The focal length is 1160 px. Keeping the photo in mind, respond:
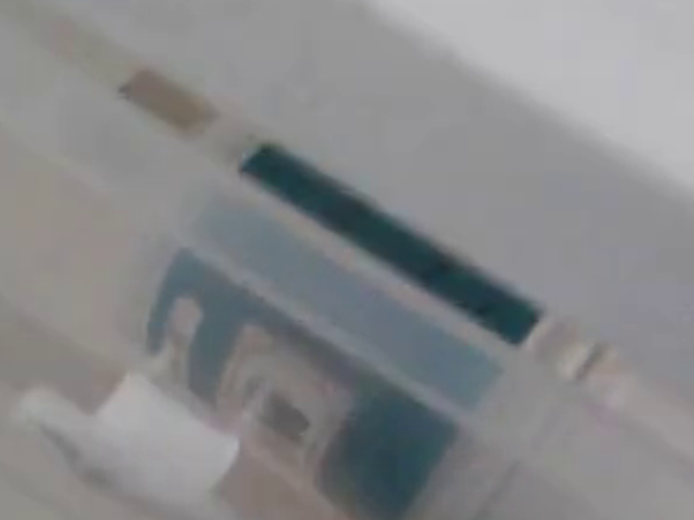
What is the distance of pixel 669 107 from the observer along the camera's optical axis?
0.099 meters

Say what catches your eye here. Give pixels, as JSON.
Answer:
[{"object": "teal label", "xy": [311, 372]}]

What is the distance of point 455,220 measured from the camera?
103 mm

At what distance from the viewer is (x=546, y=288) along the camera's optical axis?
0.102m

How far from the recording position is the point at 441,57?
3.77 inches

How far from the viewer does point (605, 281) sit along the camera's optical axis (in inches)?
3.88

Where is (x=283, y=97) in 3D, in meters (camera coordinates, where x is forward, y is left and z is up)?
(0.105, 0.006, 0.015)

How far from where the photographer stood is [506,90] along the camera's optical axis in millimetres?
95

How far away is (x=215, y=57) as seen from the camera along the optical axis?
0.348 feet

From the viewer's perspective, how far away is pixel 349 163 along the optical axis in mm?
105
